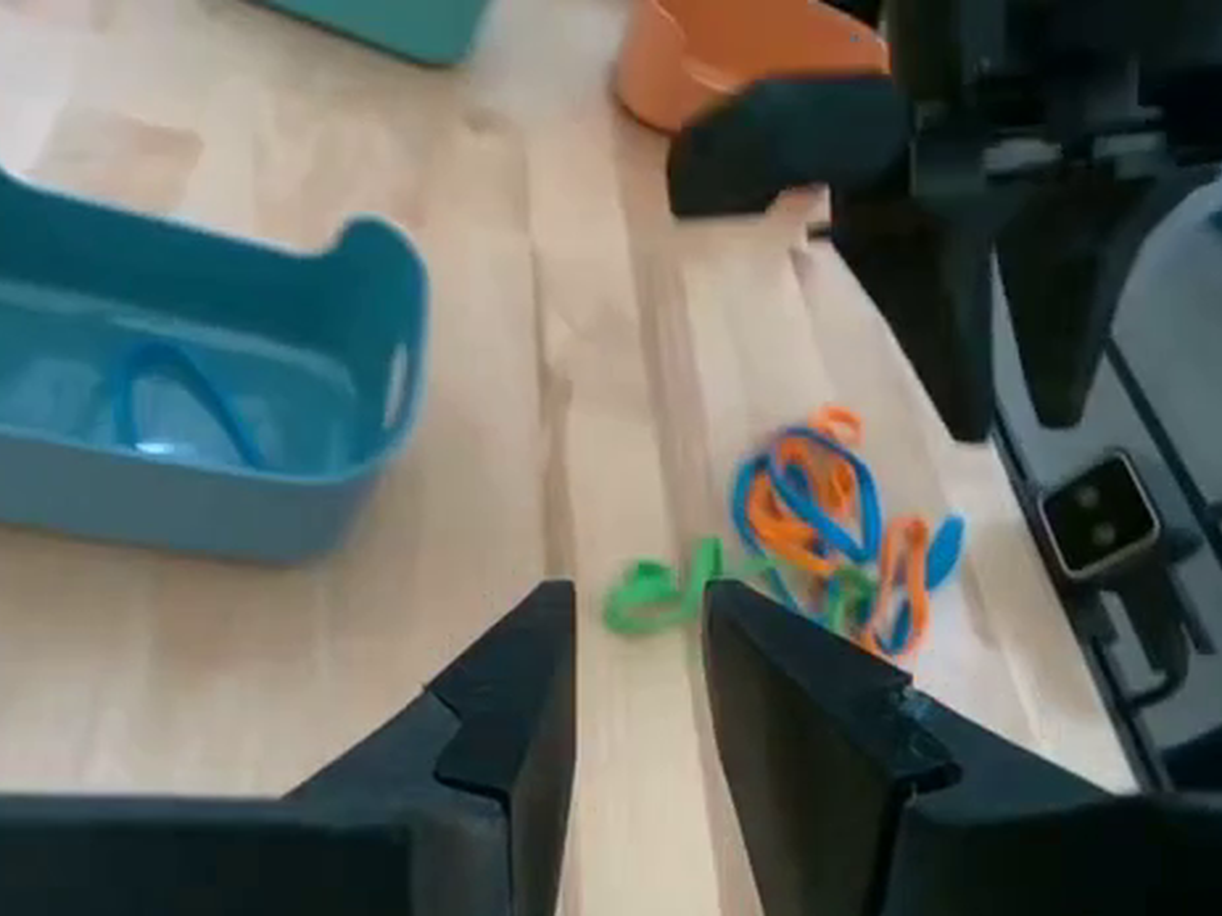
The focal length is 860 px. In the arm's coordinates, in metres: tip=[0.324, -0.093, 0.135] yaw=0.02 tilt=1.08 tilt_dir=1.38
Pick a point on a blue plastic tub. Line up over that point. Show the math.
Blue plastic tub: at (46, 360)
Where the gripper would land: (403, 900)
Gap right in the picture ≈ -0.128 m
Gap up in the picture ≈ 0.138 m
Picture right, in the arm's axes = (cos(yaw), sin(yaw)) = (cos(0.02), sin(0.02)) = (1.000, 0.020)
Picture up, in the arm's axes = (-sin(yaw), cos(yaw)) = (-0.020, 1.000)
Move = gap right * picture right + gap up * picture up = -0.128 * (1.000, 0.020) + 0.138 * (-0.020, 1.000) = (-0.131, 0.135) m
Goal = tip + move = (0.324, -0.093) + (-0.131, 0.135) = (0.193, 0.042) m
Distance to move = sqrt((-0.131)^2 + 0.135^2) = 0.188 m
Already lined up (within 0.02 m)? 0.188 >= 0.02, so no
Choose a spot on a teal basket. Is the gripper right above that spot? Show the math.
Teal basket: at (434, 43)
Where the gripper would land: (403, 900)
Gap right in the picture ≈ -0.037 m (as if seen from straight overhead; perspective puts the point's pixel right of the landing spot)
Gap up in the picture ≈ 0.372 m
Picture right, in the arm's axes = (cos(yaw), sin(yaw)) = (cos(0.02), sin(0.02)) = (1.000, 0.020)
Picture up, in the arm's axes = (-sin(yaw), cos(yaw)) = (-0.020, 1.000)
Move = gap right * picture right + gap up * picture up = -0.037 * (1.000, 0.020) + 0.372 * (-0.020, 1.000) = (-0.044, 0.371) m
Goal = tip + move = (0.324, -0.093) + (-0.044, 0.371) = (0.280, 0.278) m
Distance to move = sqrt((-0.044)^2 + 0.371^2) = 0.374 m
Lined up (within 0.02 m)? 0.374 >= 0.02, so no
